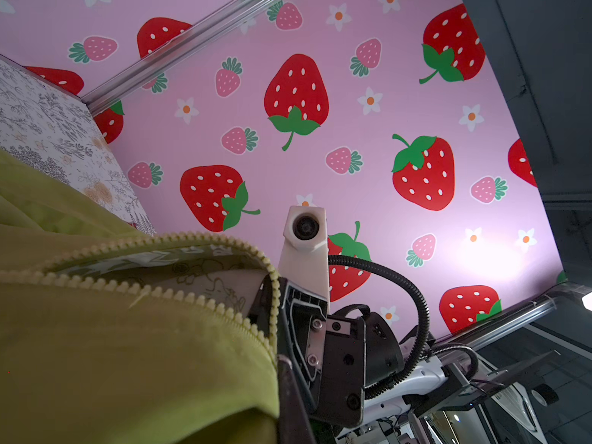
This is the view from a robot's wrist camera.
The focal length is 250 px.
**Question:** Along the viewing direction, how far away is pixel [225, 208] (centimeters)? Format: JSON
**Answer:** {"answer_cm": 68.2}

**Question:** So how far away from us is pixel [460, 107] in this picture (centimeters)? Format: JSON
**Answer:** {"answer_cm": 70.9}

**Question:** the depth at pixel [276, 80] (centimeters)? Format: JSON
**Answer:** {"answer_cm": 67.3}

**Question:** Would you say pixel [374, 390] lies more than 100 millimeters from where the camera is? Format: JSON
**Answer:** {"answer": true}

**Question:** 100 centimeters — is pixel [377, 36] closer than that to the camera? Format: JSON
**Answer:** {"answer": true}

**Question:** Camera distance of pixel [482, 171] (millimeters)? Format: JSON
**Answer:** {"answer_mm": 727}

